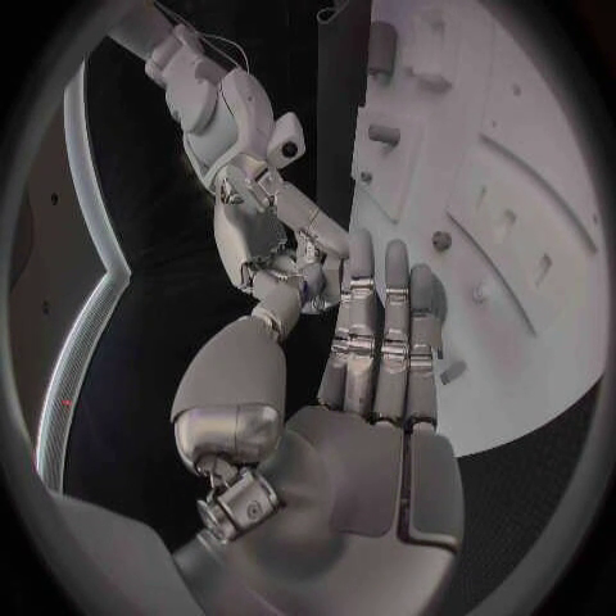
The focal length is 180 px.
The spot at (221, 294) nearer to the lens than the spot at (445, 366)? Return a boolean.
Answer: false
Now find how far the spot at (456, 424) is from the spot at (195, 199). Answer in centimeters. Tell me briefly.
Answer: About 155.4 cm, straight-line.
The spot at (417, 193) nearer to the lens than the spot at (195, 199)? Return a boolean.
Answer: true
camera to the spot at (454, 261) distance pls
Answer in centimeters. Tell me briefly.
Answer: About 13.1 cm from the camera.
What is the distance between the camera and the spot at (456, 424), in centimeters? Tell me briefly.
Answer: 13.7 cm, roughly.
